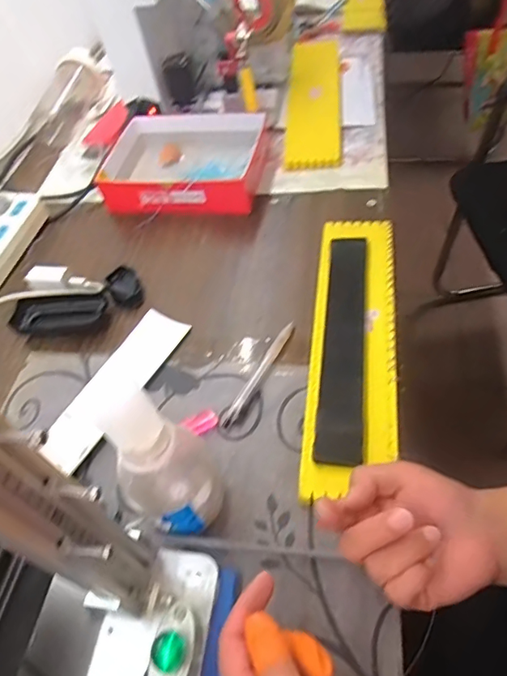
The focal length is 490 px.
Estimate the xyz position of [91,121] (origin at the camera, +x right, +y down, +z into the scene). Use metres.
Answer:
(-0.293, -0.391, 0.890)

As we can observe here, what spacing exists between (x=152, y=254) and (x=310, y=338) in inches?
9.95

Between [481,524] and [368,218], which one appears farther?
[368,218]

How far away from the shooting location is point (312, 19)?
1049 mm

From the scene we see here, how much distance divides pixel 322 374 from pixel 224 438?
0.11m

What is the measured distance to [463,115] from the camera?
163.2 centimetres

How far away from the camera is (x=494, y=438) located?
107.5cm

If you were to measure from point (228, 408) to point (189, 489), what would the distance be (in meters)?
0.14

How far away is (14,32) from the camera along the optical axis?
1.00 metres

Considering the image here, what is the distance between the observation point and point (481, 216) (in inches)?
37.08

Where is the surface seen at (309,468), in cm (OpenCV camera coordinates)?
(4.8, 11.2, 42.3)

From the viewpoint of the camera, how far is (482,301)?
1271 millimetres

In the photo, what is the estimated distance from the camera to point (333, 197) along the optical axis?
654mm

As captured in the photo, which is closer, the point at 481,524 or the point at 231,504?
the point at 481,524

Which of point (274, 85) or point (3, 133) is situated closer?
point (274, 85)

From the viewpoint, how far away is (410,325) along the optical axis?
127.3cm

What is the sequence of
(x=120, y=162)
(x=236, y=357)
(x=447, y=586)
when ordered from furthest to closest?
(x=120, y=162), (x=236, y=357), (x=447, y=586)

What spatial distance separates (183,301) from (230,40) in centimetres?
38.5

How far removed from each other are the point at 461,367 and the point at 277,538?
93.1 centimetres

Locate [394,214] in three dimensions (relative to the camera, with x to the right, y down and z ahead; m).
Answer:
(0.487, -0.426, 1.700)

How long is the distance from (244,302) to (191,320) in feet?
0.21

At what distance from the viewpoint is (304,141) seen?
2.369ft

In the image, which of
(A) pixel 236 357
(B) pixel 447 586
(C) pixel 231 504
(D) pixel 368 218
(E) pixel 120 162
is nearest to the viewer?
(B) pixel 447 586
